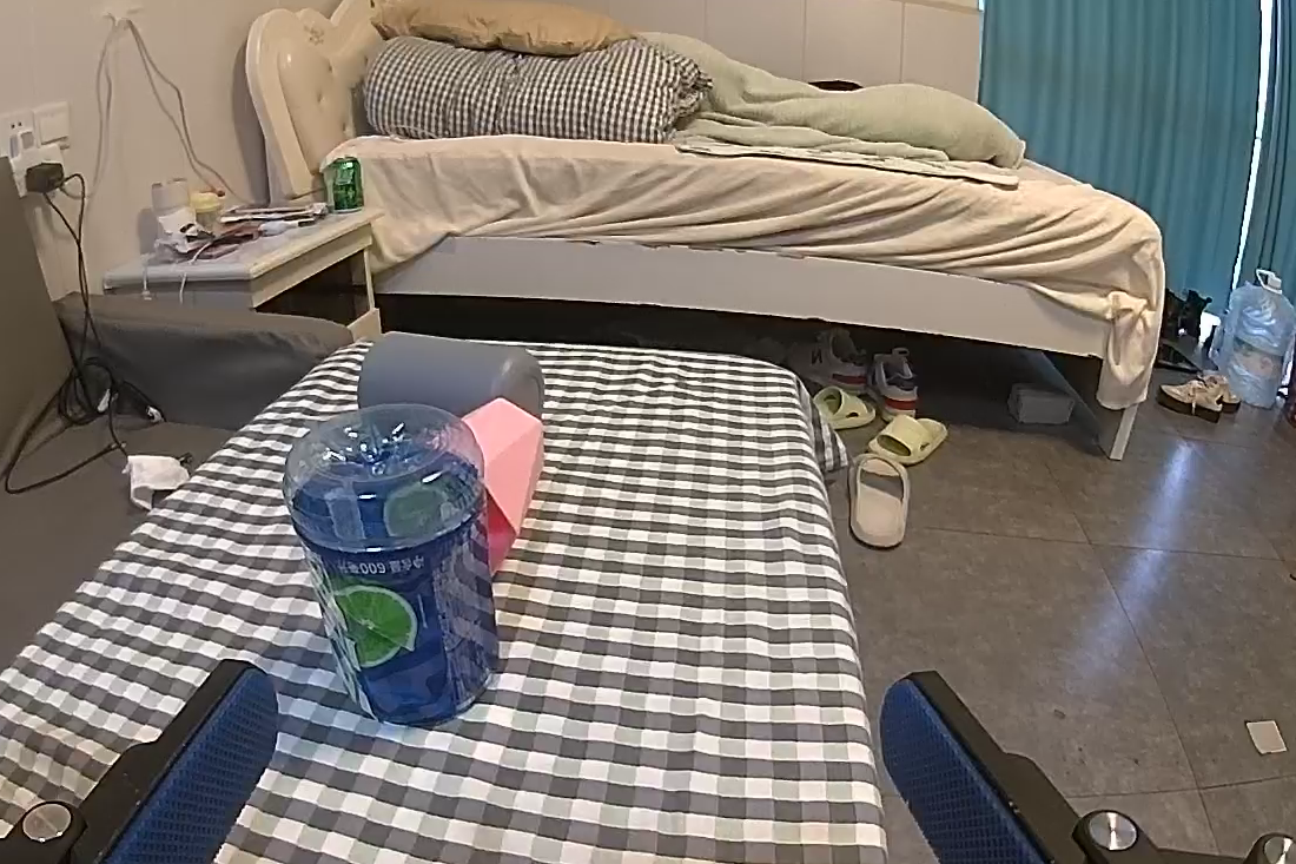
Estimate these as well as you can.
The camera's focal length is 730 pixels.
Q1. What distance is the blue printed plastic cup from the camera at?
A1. approx. 230 millimetres

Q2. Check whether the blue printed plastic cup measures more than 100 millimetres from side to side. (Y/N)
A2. N

